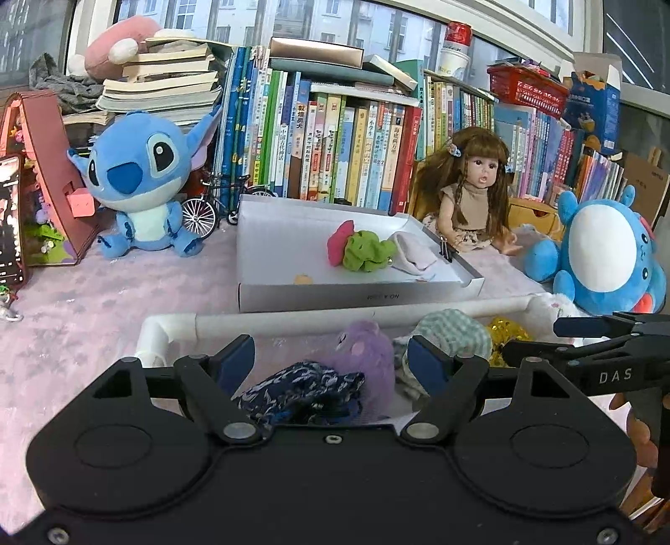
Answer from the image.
Q1. Pick the farther one: pixel 490,380 or pixel 375,27.
A1. pixel 375,27

Q2. depth of pixel 517,288 relative to pixel 154,254, how much more
Answer in mm.
A2. 57

Q3. Pixel 517,288 is how far from pixel 569,138 in mm?
A3. 538

Q4. What depth does the camera see pixel 527,320 at in mm?
A4. 305

Q5. How far from pixel 154,254 is pixel 586,369 in mm?
A5. 457

